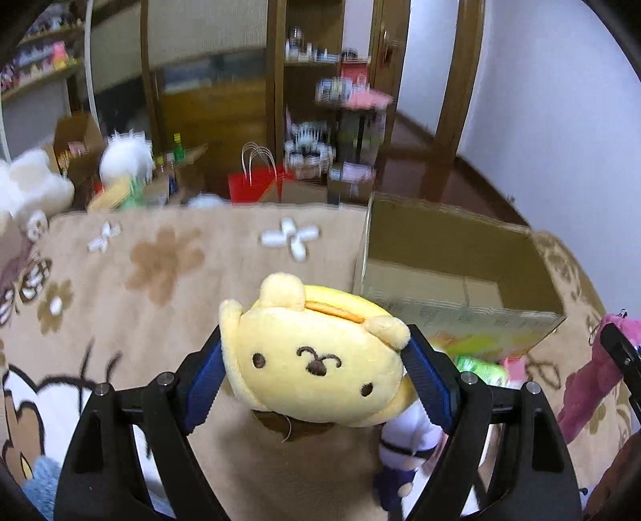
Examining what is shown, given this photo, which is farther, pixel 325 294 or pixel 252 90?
pixel 252 90

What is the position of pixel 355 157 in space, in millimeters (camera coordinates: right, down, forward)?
(216, -590, 1302)

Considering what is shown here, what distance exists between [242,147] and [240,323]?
4.598ft

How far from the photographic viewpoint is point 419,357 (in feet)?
0.28

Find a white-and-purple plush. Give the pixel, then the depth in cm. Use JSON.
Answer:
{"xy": [405, 453], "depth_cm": 14.3}

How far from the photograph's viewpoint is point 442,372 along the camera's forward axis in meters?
0.07

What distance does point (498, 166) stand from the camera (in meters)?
1.38

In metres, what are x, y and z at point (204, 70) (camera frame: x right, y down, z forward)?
(-0.603, -1.026, 0.925)

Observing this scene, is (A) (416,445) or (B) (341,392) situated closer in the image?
(B) (341,392)

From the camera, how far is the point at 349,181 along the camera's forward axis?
1204mm

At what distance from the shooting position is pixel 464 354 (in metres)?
0.23

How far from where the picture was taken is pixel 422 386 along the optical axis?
3.14 inches

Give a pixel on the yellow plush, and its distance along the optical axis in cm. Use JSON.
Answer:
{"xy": [316, 353], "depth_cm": 9.1}

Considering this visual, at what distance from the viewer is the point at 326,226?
1.376ft

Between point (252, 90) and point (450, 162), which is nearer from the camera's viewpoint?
point (252, 90)

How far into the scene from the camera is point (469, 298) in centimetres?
31.9

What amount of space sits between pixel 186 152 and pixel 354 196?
0.88 metres

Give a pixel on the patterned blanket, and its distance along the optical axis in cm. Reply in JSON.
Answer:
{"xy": [160, 261], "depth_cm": 34.4}

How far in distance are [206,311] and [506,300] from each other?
1.361ft

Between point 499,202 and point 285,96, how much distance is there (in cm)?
161.7
